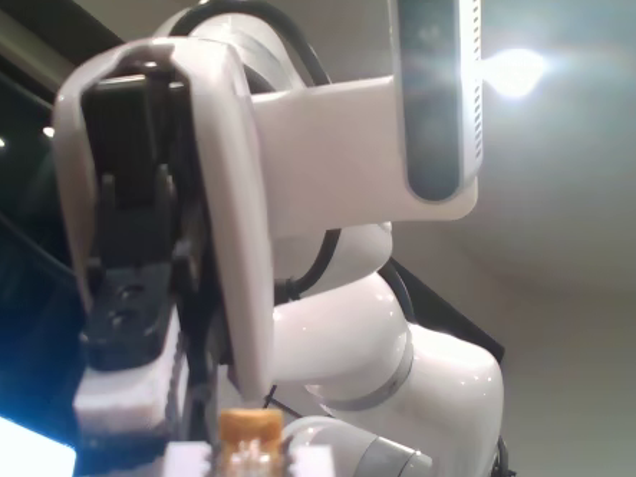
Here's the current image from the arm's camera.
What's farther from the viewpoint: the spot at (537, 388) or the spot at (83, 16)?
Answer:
spot at (537, 388)
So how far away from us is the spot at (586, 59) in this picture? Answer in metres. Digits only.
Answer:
2.3
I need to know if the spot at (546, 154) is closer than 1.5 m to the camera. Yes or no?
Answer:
no
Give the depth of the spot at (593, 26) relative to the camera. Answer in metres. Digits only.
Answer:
2.2
